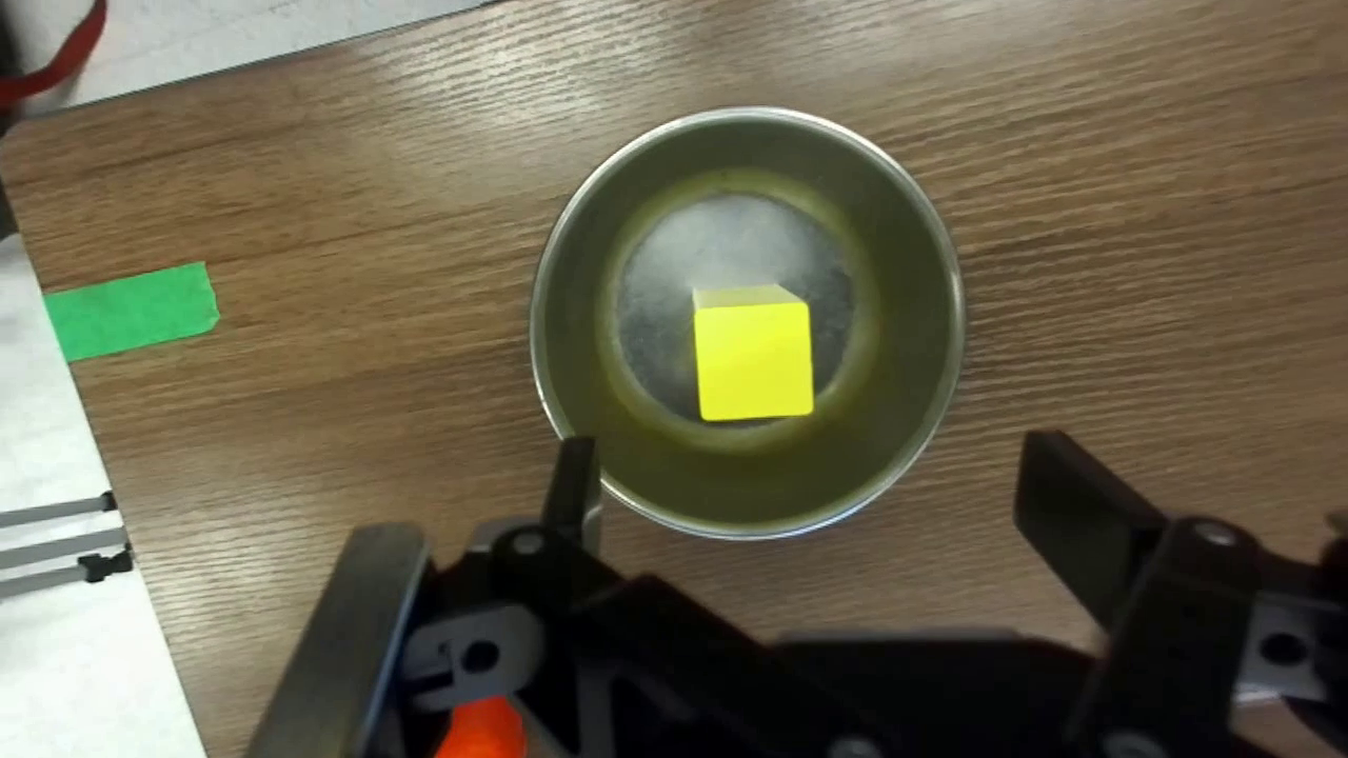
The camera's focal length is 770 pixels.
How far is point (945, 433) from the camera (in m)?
0.266
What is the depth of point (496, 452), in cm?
27.7
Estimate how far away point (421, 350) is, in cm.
27.1
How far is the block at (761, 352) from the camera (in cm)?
18.4
